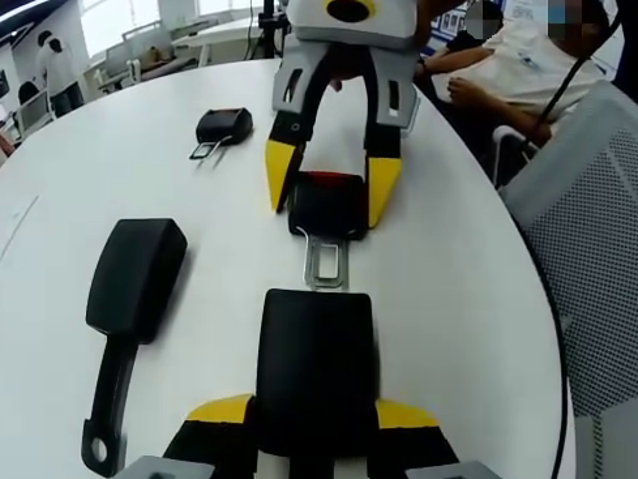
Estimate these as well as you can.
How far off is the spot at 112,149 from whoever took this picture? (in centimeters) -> 27.2 centimeters
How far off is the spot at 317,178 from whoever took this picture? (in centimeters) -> 18.5 centimeters
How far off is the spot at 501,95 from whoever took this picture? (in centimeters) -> 69.2 centimeters
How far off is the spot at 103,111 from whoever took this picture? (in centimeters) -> 39.7 centimeters
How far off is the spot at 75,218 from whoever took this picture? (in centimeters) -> 18.9 centimeters
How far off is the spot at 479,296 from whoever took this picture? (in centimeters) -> 15.6 centimeters
